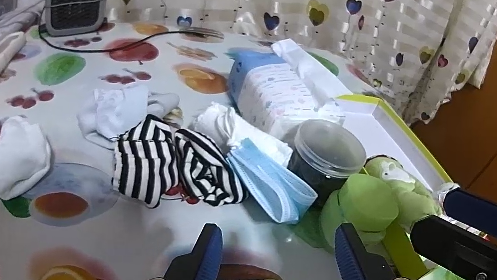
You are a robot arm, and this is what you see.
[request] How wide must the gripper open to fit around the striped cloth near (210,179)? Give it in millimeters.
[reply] 43 mm
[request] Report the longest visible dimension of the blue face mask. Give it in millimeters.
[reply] 83 mm
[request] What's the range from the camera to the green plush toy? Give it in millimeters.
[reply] 229 mm
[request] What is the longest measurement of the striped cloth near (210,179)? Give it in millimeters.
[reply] 76 mm
